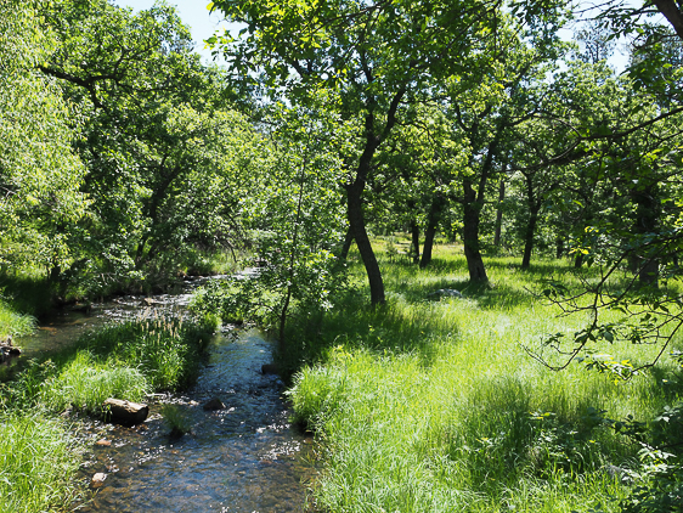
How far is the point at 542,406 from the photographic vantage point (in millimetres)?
5657

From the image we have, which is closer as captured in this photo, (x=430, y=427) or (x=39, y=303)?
(x=430, y=427)

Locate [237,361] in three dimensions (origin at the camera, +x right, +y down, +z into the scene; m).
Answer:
(-2.67, 2.70, 10.63)

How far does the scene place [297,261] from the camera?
9.40m

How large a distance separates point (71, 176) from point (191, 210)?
8528mm

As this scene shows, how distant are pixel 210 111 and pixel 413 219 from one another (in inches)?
459

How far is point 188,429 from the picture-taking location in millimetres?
7207

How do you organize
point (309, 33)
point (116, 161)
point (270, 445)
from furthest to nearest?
point (116, 161), point (270, 445), point (309, 33)

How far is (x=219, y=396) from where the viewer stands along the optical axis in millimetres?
8653

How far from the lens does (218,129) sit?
19208 mm

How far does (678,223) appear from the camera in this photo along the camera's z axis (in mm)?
3039

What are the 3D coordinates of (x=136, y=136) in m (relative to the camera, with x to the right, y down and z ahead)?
(-7.29, -4.26, 14.62)

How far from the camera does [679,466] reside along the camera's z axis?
2.88 meters

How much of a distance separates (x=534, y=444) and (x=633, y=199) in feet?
9.78

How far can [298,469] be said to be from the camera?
610 cm

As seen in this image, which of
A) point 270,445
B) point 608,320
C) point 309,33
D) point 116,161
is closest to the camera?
point 309,33

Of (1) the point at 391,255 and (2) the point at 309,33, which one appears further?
(1) the point at 391,255

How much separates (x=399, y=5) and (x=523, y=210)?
18626mm

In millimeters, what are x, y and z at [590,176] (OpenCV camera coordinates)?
(1802, -578, 3021)

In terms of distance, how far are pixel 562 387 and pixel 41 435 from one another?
23.8 ft

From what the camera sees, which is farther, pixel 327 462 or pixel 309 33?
pixel 327 462

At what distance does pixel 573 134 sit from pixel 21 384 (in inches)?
367

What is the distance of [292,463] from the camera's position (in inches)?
247
